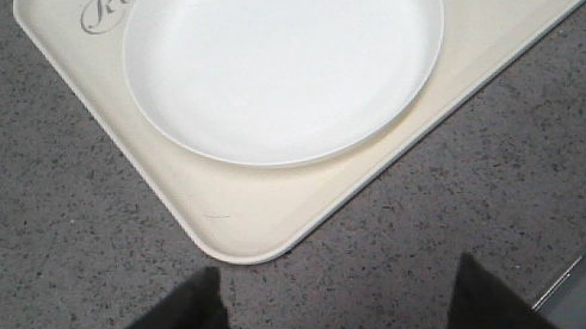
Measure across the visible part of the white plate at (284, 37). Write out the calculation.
True size: about 18.2 cm
Edges: (124, 41), (440, 41)
Apparent size = 440 - 124 = 316 px
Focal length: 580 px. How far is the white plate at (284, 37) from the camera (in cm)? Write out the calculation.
Distance from the camera = focal length * true size / apparent size = 580 * 18.2 / 316 = 33.4 cm
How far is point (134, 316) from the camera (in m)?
0.287
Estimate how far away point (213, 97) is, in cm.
33.7
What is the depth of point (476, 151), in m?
0.307
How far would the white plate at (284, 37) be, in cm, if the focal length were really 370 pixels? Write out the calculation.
Distance from the camera = focal length * true size / apparent size = 370 * 18.2 / 316 = 21.3 cm
